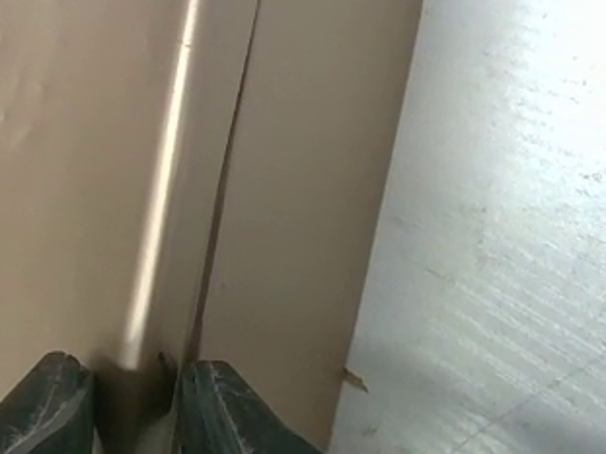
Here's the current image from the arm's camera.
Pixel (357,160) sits 17.5 cm from the camera.
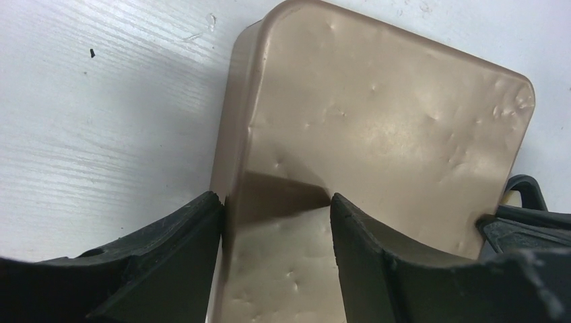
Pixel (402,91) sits 14.7 cm from the camera.
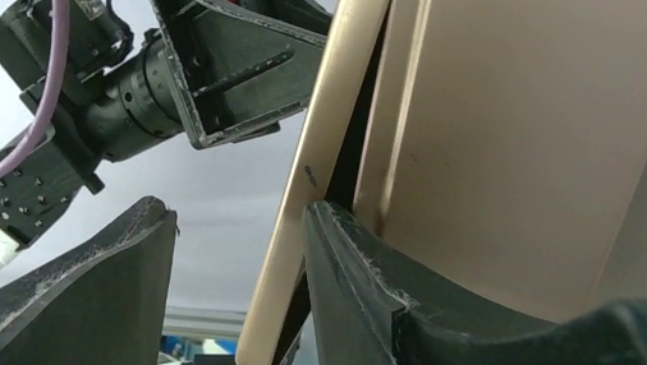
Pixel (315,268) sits 13.2 cm from the camera.
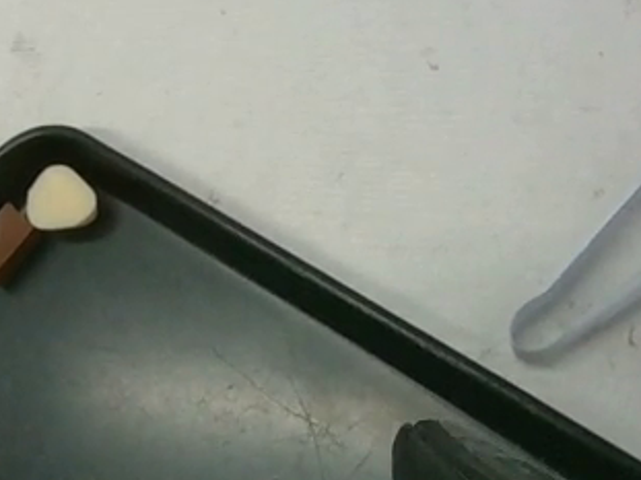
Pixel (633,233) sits 36.8 cm from the camera.
